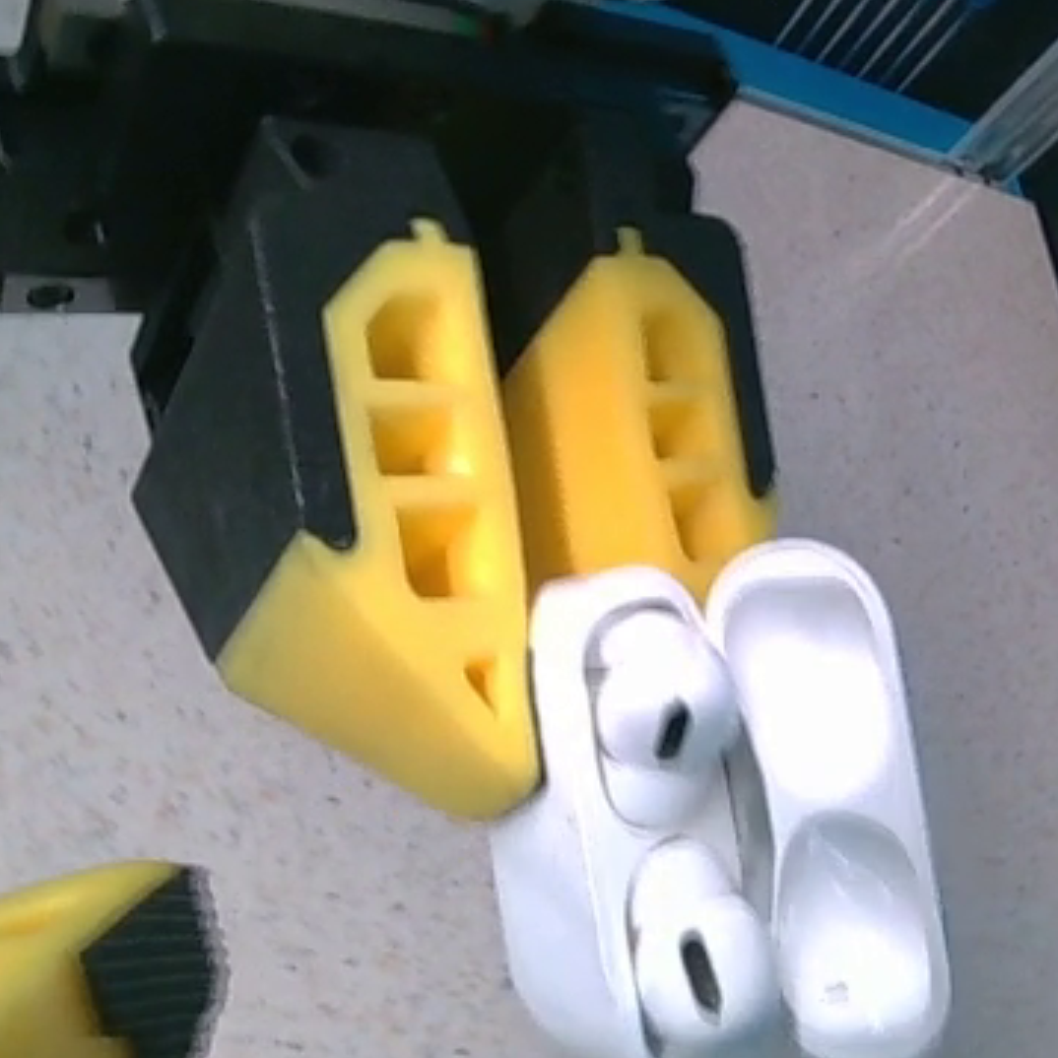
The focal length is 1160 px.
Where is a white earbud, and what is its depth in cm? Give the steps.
Location: (698, 938)
Endpoints: (681, 841), (719, 1050)
Span in pixels = √((719 − 681)² + (1050 − 841)²) = 212 px
Physical span ≈ 2.2 cm
Distance from the camera = focal length × physical span / span in pixels = 1160 × 2.2 / 212 = 12.0 cm
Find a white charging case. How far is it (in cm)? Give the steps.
Location: (837, 864)
Endpoints: (495, 866), (920, 794)
Span in pixels = √((920 − 495)² + (866 − 794)²) = 431 px
Physical span ≈ 5.1 cm
Distance from the camera = focal length × physical span / span in pixels = 1160 × 5.1 / 431 = 13.7 cm
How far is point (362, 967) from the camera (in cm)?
41.9
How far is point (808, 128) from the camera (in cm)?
78.2
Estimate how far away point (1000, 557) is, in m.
0.688
